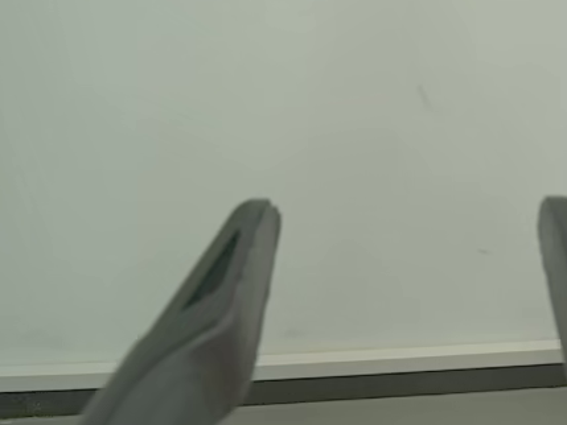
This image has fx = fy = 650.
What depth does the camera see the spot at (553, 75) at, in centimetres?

55.6 centimetres

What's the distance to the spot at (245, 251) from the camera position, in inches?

3.7 inches

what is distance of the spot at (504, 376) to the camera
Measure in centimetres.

74.8 centimetres

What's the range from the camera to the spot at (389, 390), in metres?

0.763 metres

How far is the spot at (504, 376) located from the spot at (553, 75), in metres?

0.376 metres

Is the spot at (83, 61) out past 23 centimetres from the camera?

Yes

